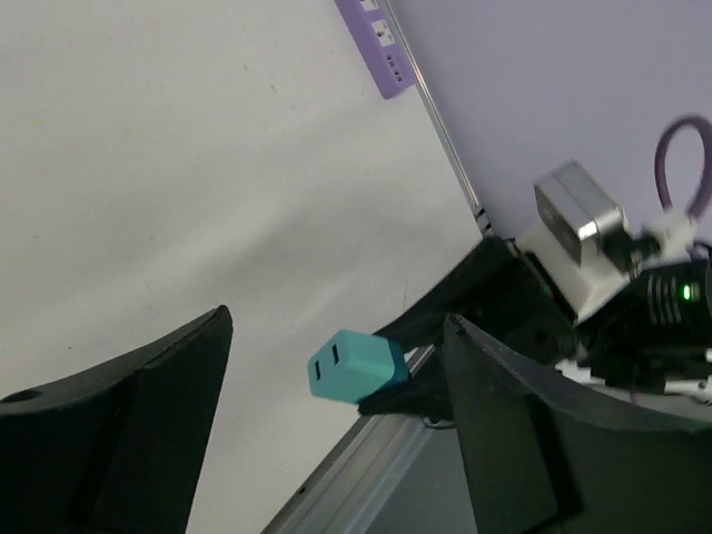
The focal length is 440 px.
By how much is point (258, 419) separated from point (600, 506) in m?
0.399

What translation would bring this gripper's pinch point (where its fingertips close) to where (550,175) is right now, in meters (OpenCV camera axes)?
(0.104, -0.065, 0.069)

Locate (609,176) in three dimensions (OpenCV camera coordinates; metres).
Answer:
(0.381, -0.140, 0.646)

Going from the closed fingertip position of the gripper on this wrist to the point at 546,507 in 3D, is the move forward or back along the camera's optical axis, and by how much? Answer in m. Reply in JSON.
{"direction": "back", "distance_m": 0.074}

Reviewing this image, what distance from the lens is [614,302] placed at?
0.274 m

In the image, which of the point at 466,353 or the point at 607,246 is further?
the point at 607,246

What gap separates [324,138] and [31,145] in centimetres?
29.8

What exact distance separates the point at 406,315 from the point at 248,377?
0.216 m

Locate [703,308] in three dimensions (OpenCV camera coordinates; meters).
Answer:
(0.192, 0.021, 0.236)

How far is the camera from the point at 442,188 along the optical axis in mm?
679

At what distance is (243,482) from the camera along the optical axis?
403mm

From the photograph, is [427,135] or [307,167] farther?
[427,135]

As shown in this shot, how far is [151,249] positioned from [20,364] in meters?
0.127

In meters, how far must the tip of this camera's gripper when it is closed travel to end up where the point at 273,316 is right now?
0.311

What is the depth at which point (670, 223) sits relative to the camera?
20.1cm

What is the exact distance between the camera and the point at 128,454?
0.089 m

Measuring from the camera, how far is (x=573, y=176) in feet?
0.697

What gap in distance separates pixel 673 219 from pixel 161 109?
0.406 meters

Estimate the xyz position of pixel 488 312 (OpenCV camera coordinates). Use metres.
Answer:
(0.078, 0.025, 0.253)

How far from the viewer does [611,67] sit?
575 mm

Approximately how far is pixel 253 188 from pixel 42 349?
23.5 centimetres

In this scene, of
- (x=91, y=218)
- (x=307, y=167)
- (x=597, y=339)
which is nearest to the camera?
(x=597, y=339)

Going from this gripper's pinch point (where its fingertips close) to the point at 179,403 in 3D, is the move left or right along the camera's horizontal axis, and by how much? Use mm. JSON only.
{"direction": "left", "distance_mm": 40}

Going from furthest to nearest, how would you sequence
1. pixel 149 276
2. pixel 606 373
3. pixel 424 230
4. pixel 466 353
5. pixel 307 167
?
pixel 424 230, pixel 307 167, pixel 149 276, pixel 606 373, pixel 466 353

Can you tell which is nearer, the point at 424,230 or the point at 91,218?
the point at 91,218

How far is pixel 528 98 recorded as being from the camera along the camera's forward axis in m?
0.658

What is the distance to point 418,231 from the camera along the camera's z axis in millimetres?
624
